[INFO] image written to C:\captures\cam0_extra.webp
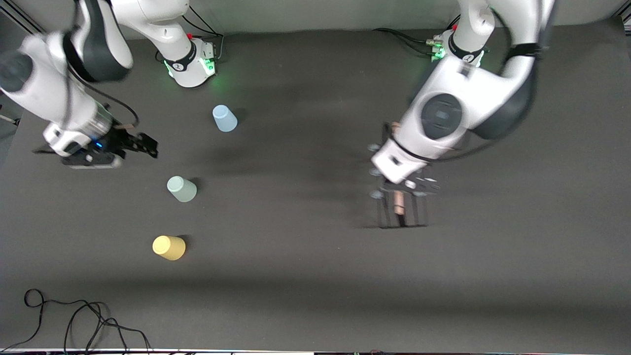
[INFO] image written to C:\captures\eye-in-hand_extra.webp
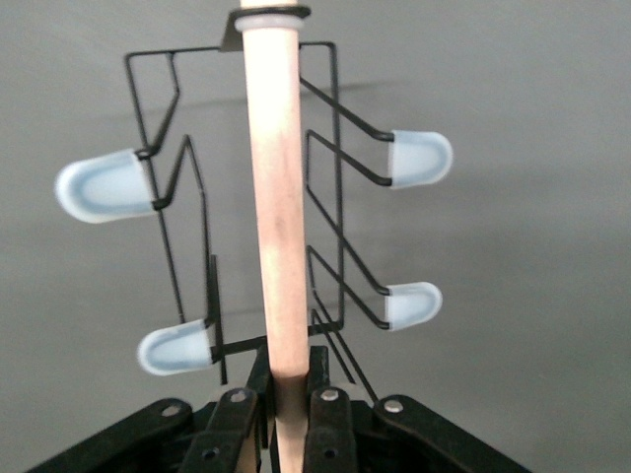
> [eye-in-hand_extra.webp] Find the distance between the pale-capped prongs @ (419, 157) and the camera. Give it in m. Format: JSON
{"value_m": 0.138}
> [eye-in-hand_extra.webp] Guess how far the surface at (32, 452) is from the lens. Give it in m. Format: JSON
{"value_m": 0.523}
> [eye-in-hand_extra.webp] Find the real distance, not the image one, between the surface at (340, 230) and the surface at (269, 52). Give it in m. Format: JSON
{"value_m": 0.324}
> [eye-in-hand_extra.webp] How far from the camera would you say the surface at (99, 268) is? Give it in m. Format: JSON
{"value_m": 0.432}
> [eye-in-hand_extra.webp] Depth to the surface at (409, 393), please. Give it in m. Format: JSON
{"value_m": 0.495}
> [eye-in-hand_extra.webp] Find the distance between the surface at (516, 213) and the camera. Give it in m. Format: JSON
{"value_m": 0.414}
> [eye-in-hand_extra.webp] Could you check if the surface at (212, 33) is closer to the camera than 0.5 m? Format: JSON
{"value": true}
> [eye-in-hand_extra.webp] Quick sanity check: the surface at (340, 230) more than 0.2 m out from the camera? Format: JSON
{"value": true}
